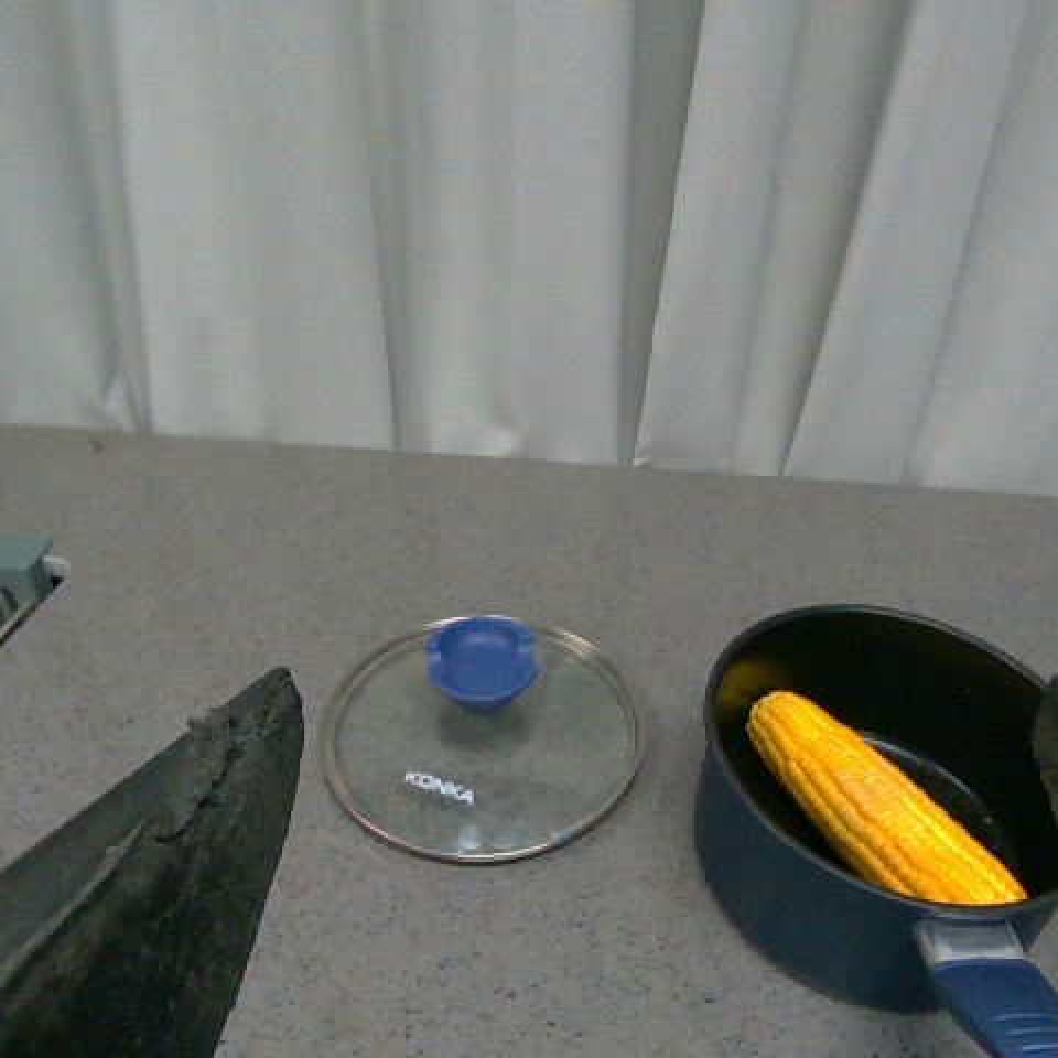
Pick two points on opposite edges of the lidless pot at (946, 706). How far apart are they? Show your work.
Real size ≈ 18.1 cm
Edges: (846, 606), (906, 1010)
Size in the image = sqrt((906 - 846)^2 + (1010 - 606)^2) = 408 px
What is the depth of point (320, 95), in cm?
58.3
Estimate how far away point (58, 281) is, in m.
0.664
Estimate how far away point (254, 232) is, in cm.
63.7
